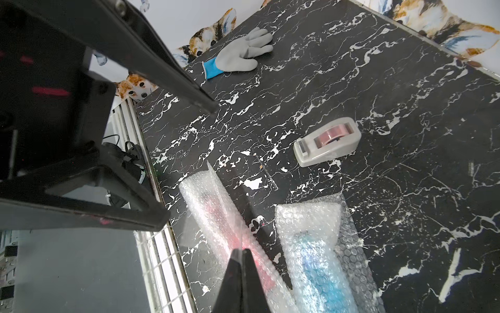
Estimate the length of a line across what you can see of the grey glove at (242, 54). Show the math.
True span ≈ 22.6 cm
Edges: (205, 76), (272, 38)
Apparent span = sqrt((272 - 205)^2 + (76 - 38)^2) = 77 px
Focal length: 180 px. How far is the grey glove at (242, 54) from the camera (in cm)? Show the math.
Distance = focal length * true span / apparent span = 180 * 22.6 / 77 = 52.8 cm
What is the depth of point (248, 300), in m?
0.061
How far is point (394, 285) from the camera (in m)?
0.276
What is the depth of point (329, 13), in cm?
49.9
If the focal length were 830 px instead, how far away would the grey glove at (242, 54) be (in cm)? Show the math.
Distance = focal length * true span / apparent span = 830 * 22.6 / 77 = 243.6 cm
